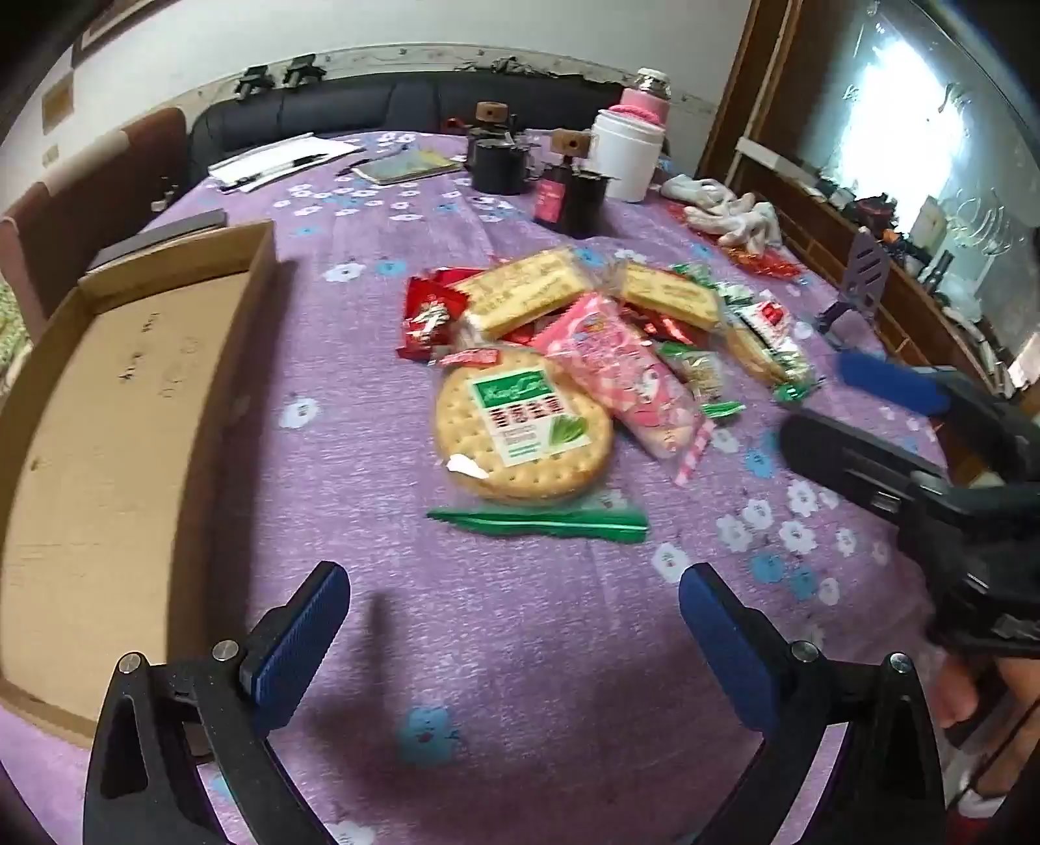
In reality, the round cracker pack at pixel (532,432) is 7.4 cm wide.
Of the two, the white container at pixel (626,145) and the round cracker pack at pixel (532,432), the farther is the white container.
The round cracker pack at pixel (532,432) and the white container at pixel (626,145) are 39.8 cm apart.
